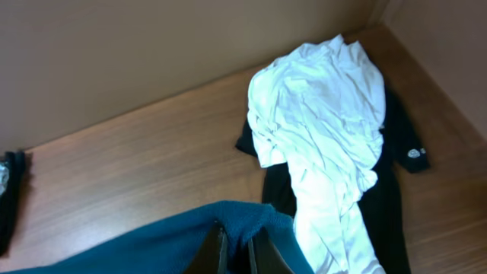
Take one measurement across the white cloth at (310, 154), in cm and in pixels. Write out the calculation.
Physical span ≈ 25.1 cm
Endpoints: (258, 154), (380, 154)
Span in pixels = 380 - 258 = 122 px
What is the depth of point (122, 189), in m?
0.596
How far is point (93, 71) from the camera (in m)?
0.537
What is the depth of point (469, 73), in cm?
48.1
